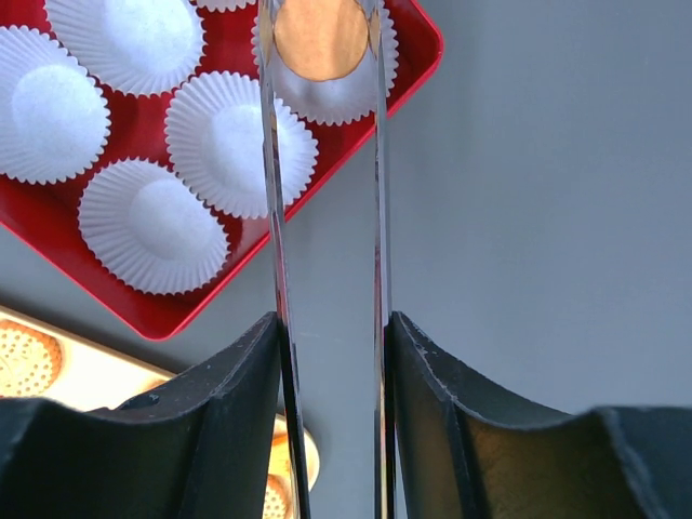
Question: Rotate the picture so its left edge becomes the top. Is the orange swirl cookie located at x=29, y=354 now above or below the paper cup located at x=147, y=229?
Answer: above

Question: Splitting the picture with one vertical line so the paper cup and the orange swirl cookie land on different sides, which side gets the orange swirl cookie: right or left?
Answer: left

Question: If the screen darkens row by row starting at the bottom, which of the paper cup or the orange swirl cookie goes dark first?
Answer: the orange swirl cookie

